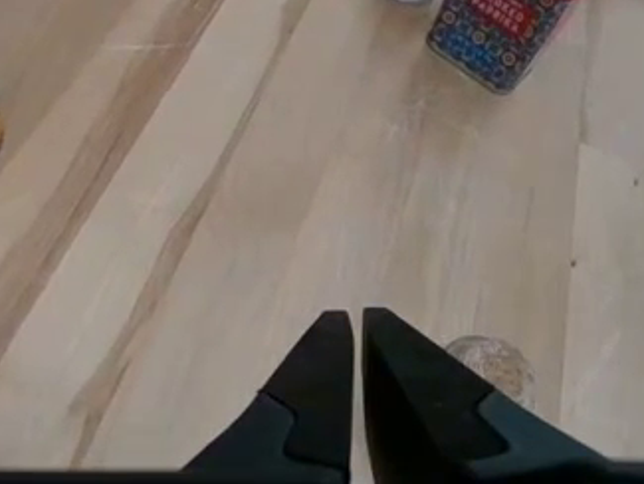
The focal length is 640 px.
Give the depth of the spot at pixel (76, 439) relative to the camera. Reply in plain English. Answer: Measured from the camera, the spot at pixel (76, 439) is 10 in away.
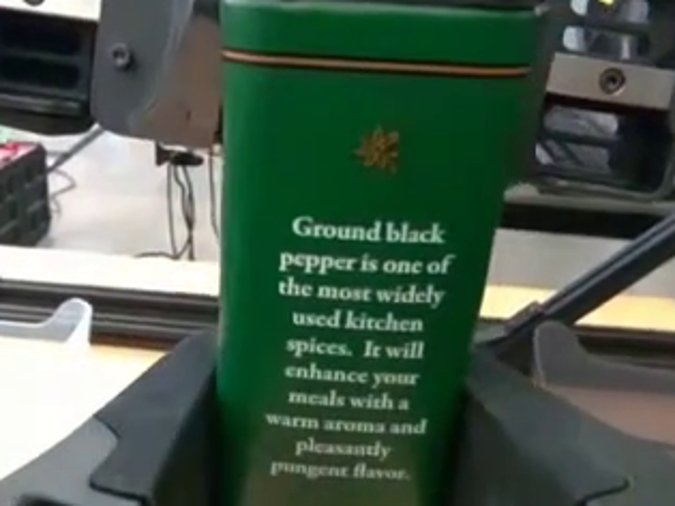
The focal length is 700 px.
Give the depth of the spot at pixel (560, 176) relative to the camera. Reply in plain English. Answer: Measured from the camera, the spot at pixel (560, 176) is 7 in away.
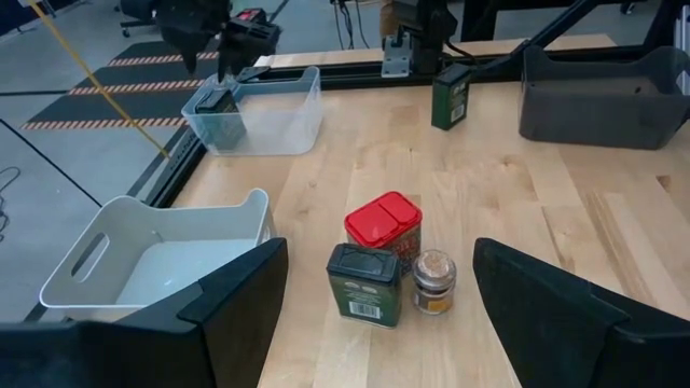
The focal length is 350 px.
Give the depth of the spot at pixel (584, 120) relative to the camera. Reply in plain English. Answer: Measured from the camera, the spot at pixel (584, 120) is 18 in away.
